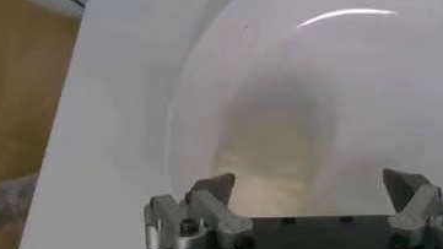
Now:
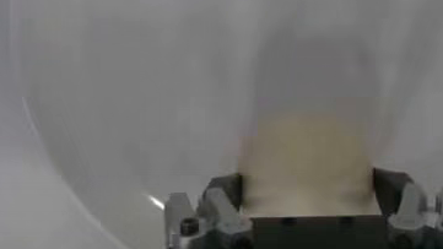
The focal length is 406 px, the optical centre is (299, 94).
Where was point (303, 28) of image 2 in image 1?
[360, 152]
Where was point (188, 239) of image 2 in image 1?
on the gripper
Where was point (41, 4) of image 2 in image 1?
[188, 104]
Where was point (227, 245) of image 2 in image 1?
on the gripper
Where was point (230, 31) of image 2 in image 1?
[308, 143]
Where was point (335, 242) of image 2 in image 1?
on the gripper
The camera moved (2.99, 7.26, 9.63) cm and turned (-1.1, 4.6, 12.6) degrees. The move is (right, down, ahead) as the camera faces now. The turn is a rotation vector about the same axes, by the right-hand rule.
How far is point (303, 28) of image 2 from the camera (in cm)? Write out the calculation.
Match in image 1: (360, 152)
Lens distortion: small
Without the rotation = (360, 152) rotated by (1.1, -4.6, -12.6) degrees = (337, 133)
Disparity in y = 133 - 28 = 105 px
Pixels from centre = 133 - 94 = 39 px
Depth = (focal length * move down - pixels from centre * move ahead) / disparity = (406 * 7.26 - 39 * 9.63) / 105 = (2947.56 - 375.57) / 105 = 2571.99 / 105 = 24.5 cm
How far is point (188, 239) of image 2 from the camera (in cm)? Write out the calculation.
Match in image 1: it moves with the camera, so can't triangulate
Depth by eye: about 14.4 cm
